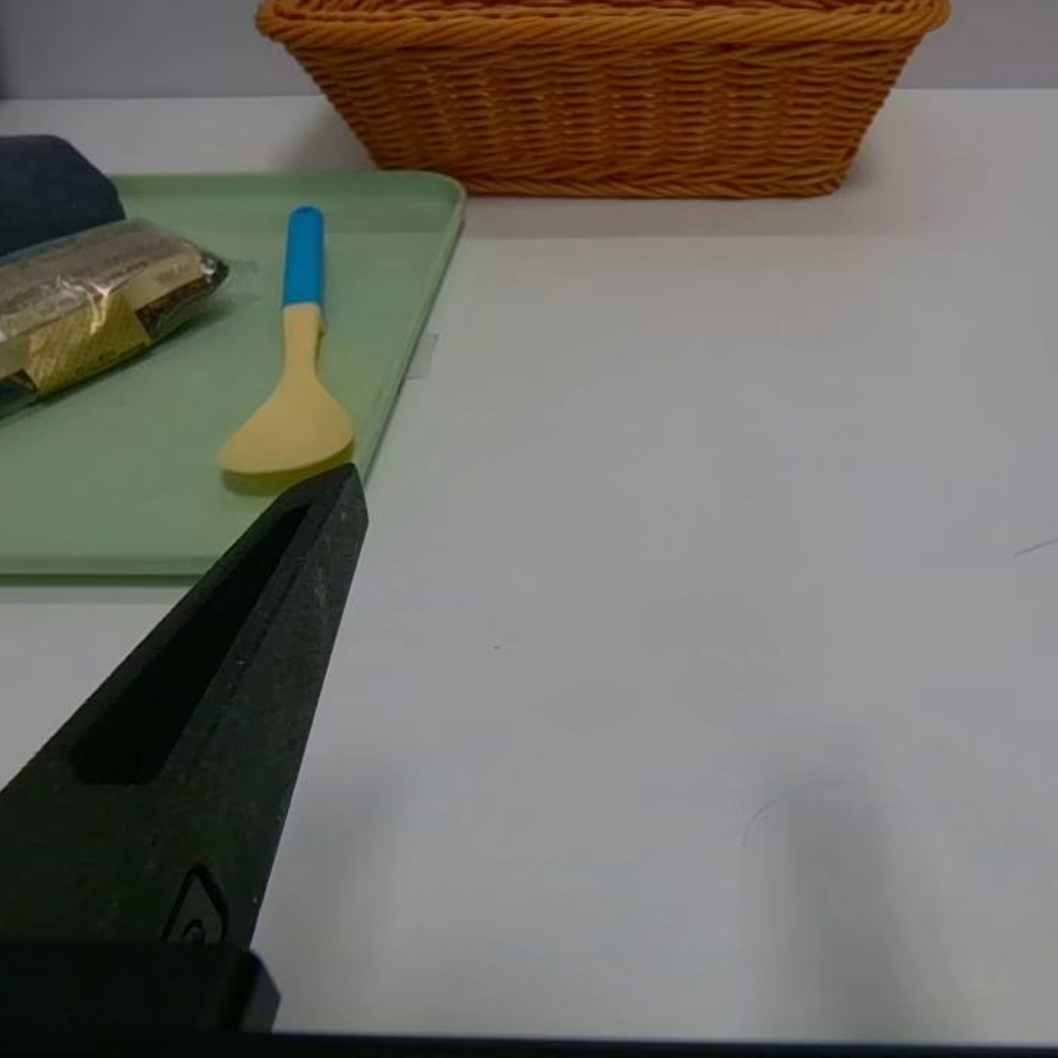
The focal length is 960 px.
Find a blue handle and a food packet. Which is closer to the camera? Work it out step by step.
Blue handle: pixel (307, 222), depth ≈ 38.7 cm
Food packet: pixel (66, 306), depth ≈ 32.5 cm
Depths: 32.5 < 38.7
Closer to the camera: food packet
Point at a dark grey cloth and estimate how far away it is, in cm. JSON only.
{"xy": [8, 193], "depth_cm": 37.4}
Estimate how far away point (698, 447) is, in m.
0.31
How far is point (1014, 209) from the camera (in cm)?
44.0
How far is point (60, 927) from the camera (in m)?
0.06
